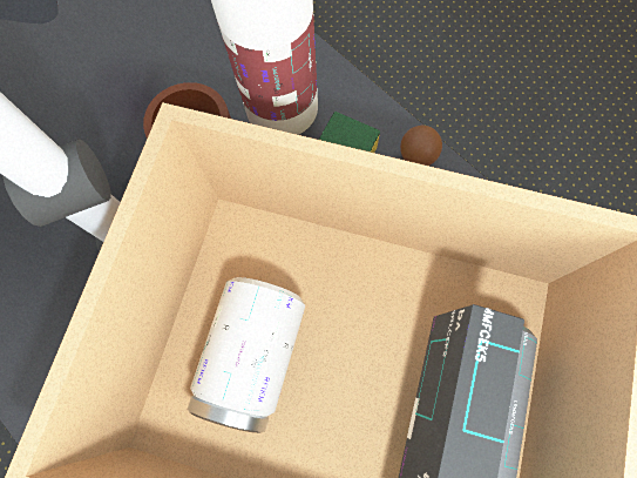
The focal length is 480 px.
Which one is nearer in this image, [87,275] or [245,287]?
[245,287]

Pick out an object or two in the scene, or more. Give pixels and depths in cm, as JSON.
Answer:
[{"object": "jar", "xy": [246, 355], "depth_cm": 41.6}, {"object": "ball", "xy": [421, 146], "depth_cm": 51.7}, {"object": "box", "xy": [459, 422], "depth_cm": 32.0}]

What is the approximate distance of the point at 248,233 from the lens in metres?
0.54

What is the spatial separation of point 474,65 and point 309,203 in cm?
136.5

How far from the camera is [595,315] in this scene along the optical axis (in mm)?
393

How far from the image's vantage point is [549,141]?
59.89 inches

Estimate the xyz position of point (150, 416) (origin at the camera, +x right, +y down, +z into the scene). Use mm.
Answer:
(-169, 179, 479)

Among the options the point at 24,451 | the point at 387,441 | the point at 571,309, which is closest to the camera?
the point at 24,451

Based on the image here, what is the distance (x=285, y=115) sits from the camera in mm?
527

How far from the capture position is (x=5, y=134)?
297 millimetres

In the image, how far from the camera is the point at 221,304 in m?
0.45

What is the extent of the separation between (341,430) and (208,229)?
258 millimetres

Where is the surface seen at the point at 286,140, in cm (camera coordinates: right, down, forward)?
(-2.5, -7.8, 38.1)

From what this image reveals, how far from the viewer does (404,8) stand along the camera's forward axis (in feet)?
5.55

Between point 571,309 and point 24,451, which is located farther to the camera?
point 571,309

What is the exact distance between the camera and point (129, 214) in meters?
0.37

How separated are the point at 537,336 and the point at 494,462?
0.21 metres

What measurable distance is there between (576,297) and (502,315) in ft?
0.46
